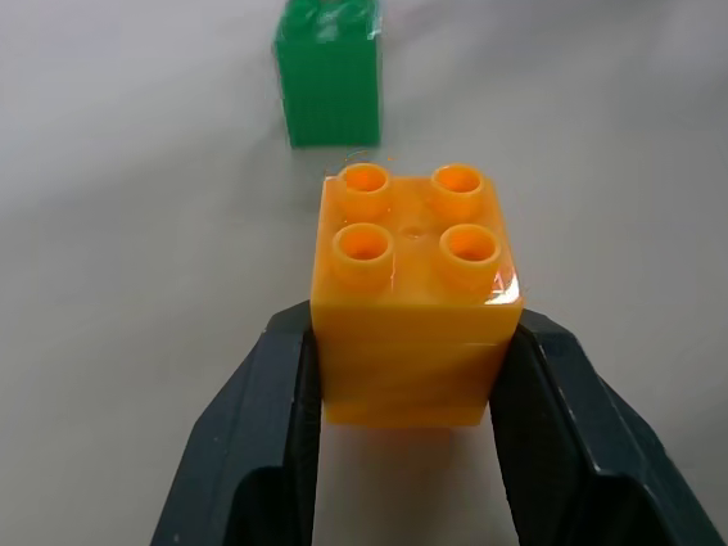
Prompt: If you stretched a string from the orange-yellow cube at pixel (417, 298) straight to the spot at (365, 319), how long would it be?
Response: approx. 0.9 centimeters

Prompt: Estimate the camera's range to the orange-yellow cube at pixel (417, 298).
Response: approx. 7.6 centimeters

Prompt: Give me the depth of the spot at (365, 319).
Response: approx. 7.8 centimeters

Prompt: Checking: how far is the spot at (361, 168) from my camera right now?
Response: approx. 9.7 centimeters

